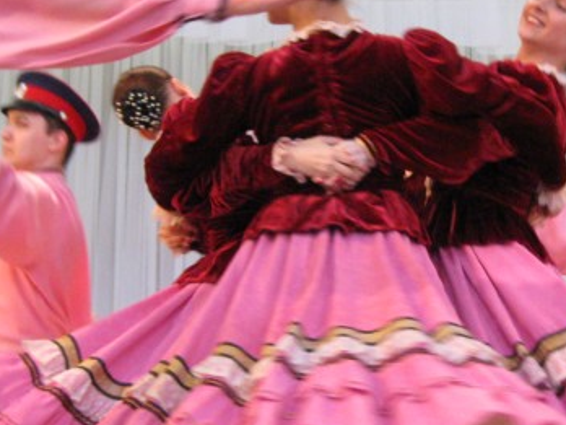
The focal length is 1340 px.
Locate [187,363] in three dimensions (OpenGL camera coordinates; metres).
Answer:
(-0.17, -0.27, -2.40)

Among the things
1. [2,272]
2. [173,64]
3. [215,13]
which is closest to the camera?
[215,13]

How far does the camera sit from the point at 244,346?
2362 millimetres

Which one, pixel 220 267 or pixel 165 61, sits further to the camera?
pixel 165 61

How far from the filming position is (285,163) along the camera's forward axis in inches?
102

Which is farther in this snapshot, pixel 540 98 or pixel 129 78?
pixel 129 78

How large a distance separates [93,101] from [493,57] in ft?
6.06

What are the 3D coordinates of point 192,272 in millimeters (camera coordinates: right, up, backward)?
(-186, -125, -2792)

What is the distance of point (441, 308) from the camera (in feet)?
7.70

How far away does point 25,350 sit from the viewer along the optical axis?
8.84 ft

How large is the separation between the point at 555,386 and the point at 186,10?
0.96 m

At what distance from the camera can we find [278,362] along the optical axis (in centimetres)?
225

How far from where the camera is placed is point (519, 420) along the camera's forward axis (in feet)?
6.81

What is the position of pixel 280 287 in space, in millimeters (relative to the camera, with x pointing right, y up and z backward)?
(-4, -137, -2466)

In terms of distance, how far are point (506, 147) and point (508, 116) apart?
0.06 meters

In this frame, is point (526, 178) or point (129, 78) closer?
point (526, 178)

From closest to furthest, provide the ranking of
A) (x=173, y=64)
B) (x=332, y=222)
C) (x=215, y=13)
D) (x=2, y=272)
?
(x=215, y=13) < (x=332, y=222) < (x=2, y=272) < (x=173, y=64)

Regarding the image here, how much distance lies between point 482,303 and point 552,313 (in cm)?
14

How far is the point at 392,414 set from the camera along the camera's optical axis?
2.13 meters

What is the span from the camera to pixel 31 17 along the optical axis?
85.4 inches

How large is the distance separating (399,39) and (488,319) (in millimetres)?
573

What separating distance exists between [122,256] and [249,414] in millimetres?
4079

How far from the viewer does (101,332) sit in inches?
107
